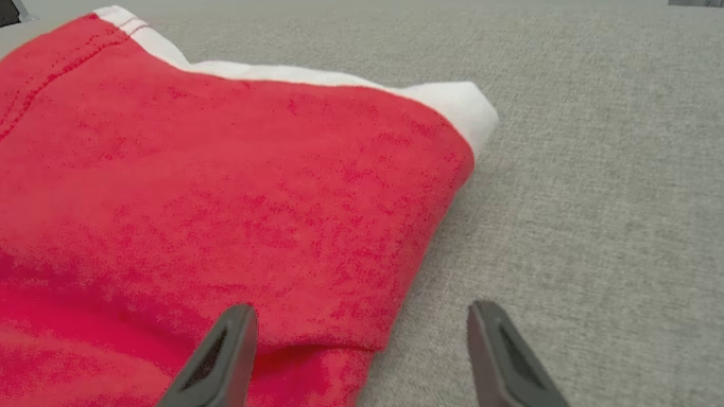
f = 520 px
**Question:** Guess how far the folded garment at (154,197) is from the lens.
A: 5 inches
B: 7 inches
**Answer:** A

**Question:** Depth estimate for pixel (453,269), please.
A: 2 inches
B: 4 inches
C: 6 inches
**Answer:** C

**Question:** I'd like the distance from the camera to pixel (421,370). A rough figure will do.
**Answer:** 5 inches.

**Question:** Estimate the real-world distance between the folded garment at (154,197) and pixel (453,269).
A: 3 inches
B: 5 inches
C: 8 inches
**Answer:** A

